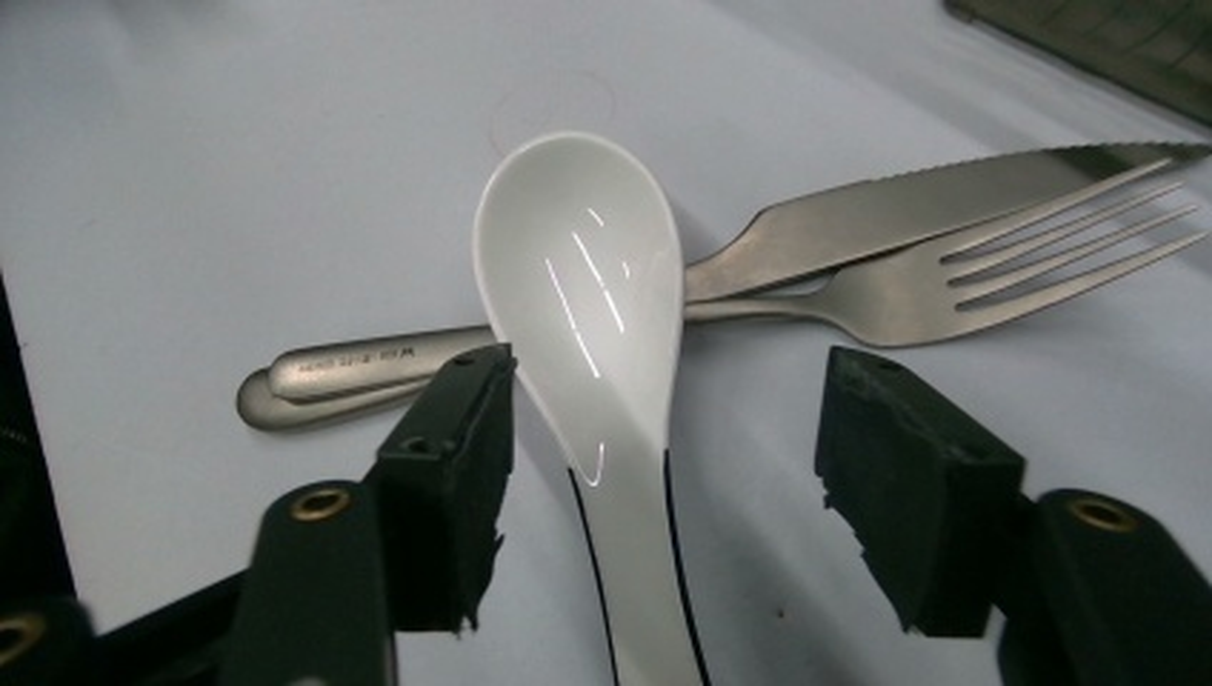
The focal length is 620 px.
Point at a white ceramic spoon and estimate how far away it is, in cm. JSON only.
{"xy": [578, 250], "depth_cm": 10.8}
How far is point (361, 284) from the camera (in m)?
0.171
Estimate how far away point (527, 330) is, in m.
0.110
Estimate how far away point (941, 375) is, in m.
0.125
